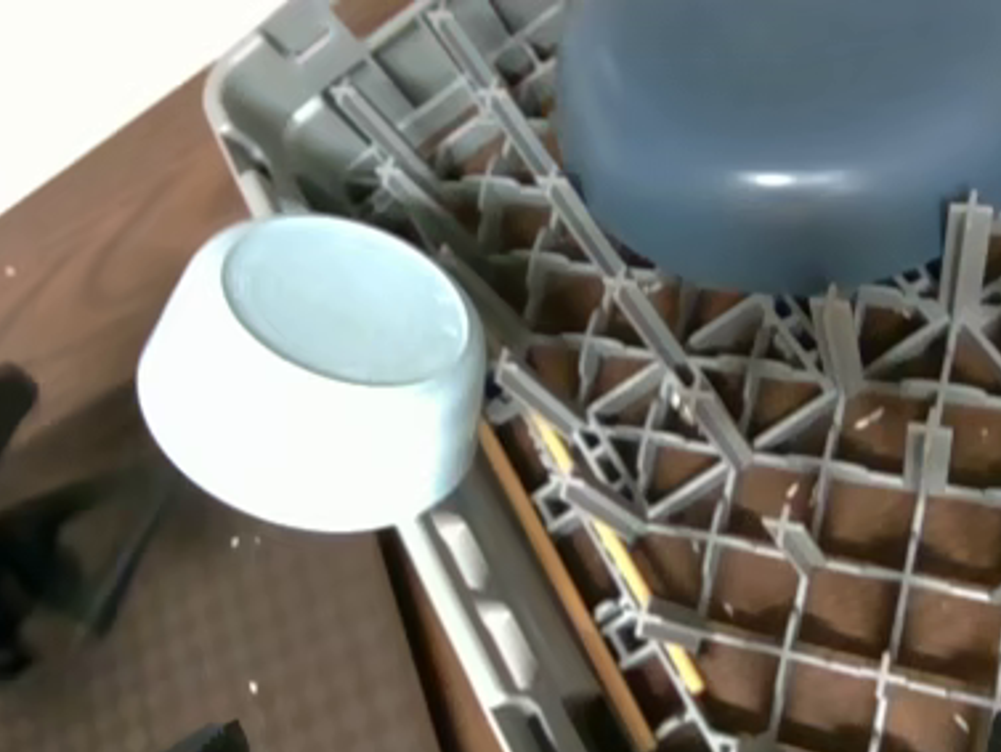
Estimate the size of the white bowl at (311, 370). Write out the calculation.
True size ≈ 10.5 cm
Opposite edges: (159, 320), (474, 425)
Size in the image = √((474 − 159)² + (425 − 320)²) = 332 px
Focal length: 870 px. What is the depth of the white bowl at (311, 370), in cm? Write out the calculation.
Depth = focal length × true size ÷ size in the image = 870 × 10.5 ÷ 332 = 27.5 cm
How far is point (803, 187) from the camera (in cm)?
29.0
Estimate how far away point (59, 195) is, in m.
0.554
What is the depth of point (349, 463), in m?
0.270
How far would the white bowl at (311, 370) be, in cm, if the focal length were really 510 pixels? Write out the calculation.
Depth = focal length × true size ÷ size in the image = 510 × 10.5 ÷ 332 = 16.1 cm
